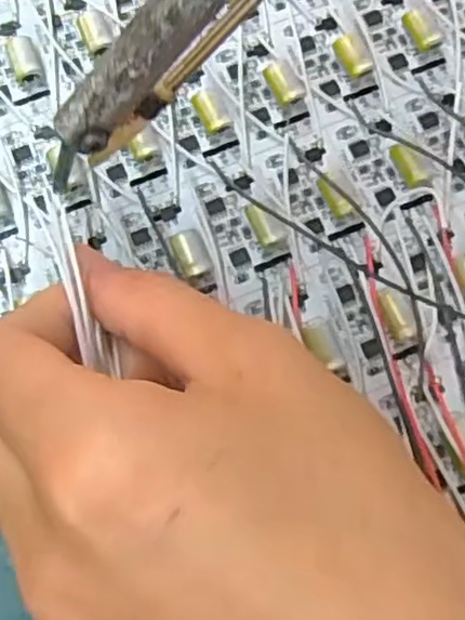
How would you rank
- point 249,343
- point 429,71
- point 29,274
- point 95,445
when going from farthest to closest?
point 429,71
point 29,274
point 249,343
point 95,445

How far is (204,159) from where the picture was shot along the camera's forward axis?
0.643 ft

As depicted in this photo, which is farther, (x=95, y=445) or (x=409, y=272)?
(x=409, y=272)

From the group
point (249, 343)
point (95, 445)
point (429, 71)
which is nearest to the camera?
point (95, 445)

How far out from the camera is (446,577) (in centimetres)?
13.2

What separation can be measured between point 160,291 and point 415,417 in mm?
81

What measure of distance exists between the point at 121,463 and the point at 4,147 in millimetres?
110

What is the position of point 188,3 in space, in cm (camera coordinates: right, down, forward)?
(-0.8, -6.0, 12.9)

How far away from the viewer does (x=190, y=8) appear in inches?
5.12

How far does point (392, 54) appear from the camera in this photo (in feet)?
0.68

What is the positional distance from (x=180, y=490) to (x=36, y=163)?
109mm

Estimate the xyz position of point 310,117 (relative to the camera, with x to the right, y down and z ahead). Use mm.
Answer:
(23, -56, 201)

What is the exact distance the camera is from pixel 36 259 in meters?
0.19

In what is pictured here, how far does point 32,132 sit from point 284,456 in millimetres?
116

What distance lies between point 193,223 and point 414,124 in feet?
0.23

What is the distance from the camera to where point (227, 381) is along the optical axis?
0.14 meters

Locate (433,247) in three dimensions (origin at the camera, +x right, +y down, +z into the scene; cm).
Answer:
(5.5, -1.9, 20.3)

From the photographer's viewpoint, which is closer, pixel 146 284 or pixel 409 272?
pixel 146 284

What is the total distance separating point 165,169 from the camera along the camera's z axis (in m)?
0.19

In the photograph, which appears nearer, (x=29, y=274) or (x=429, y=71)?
(x=29, y=274)

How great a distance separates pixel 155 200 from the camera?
193mm

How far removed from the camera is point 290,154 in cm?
19.9
